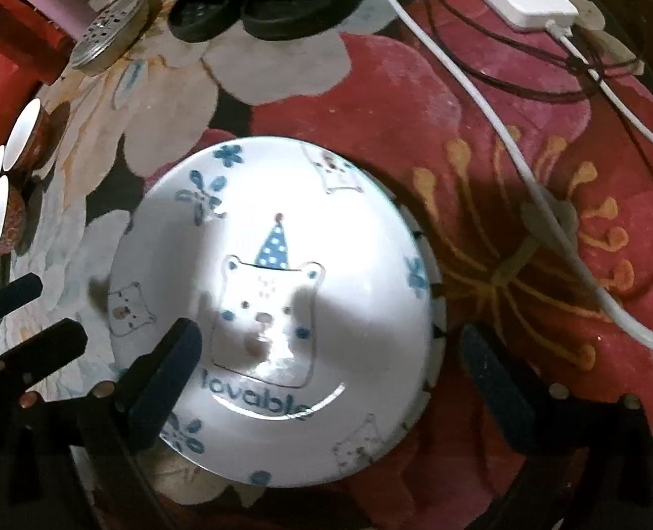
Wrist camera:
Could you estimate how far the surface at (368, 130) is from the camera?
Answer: 0.186 meters
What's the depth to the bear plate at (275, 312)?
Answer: 0.168 meters
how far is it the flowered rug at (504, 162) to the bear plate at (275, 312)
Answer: 0.168 meters
